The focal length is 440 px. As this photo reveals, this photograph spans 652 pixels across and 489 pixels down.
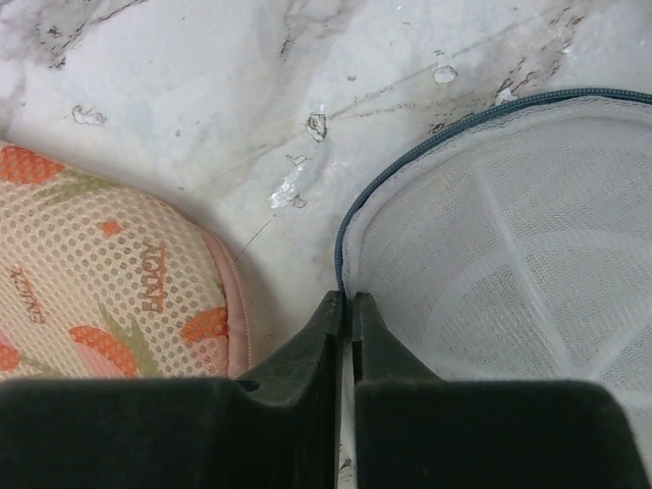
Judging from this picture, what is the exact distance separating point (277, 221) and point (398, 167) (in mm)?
44

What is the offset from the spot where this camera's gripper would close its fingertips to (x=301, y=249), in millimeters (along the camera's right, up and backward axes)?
(-16, 18, -3)

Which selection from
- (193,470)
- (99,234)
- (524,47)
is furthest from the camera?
(99,234)

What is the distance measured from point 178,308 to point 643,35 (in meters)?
0.157

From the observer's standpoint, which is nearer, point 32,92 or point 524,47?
point 524,47

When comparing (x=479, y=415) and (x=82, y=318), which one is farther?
(x=82, y=318)

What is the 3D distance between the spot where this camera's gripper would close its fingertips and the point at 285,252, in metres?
0.028

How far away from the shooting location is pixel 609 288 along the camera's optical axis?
0.426 ft

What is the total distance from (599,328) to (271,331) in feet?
0.365

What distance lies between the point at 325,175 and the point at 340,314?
4.6 cm

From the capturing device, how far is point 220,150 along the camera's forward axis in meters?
0.149

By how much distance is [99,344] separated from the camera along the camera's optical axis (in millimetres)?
150

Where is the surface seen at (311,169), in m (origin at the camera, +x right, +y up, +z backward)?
(-0.004, 0.024, -0.144)

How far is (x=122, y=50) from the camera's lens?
0.485ft

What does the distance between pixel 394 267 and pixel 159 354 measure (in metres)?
0.079

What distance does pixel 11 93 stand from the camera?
160 mm

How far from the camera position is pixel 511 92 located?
0.409ft

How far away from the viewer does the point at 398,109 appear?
133mm

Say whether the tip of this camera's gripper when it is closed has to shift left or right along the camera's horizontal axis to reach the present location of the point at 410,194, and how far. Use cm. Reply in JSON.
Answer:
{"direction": "right", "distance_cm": 1.8}

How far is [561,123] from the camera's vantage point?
0.401ft

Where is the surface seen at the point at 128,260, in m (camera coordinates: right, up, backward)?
(-0.060, -0.005, -0.142)

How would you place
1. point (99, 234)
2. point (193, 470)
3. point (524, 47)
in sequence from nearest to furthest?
point (193, 470)
point (524, 47)
point (99, 234)

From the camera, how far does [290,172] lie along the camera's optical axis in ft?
0.478

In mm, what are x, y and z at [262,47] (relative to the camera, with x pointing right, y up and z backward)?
(-19, 60, -138)

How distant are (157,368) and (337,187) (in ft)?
0.264

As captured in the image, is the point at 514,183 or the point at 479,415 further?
the point at 514,183

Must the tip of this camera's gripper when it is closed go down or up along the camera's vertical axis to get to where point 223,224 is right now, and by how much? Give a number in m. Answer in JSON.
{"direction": "up", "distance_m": 0.026}
